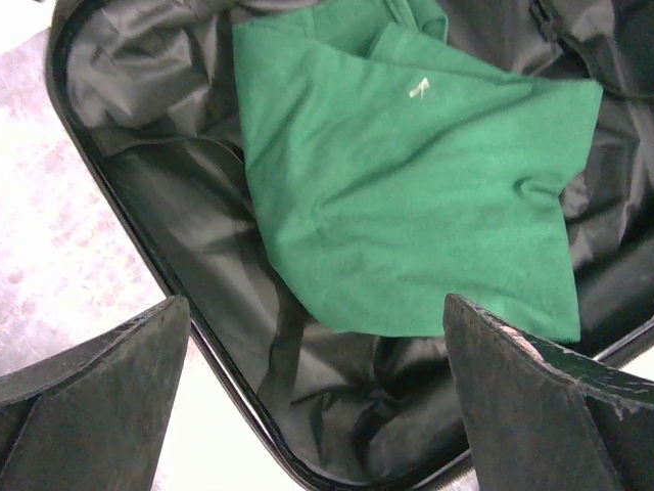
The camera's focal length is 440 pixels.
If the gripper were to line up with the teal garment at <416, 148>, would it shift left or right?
right
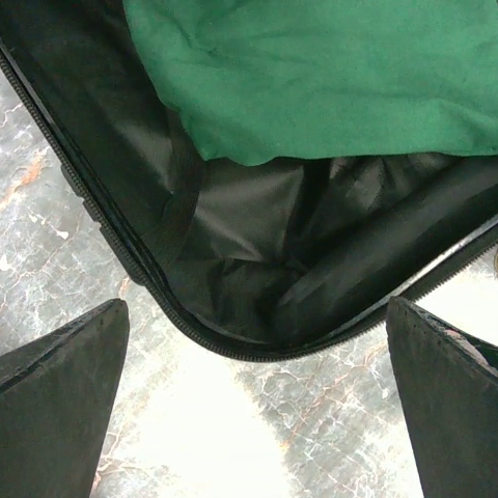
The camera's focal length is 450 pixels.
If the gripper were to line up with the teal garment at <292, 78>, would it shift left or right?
right
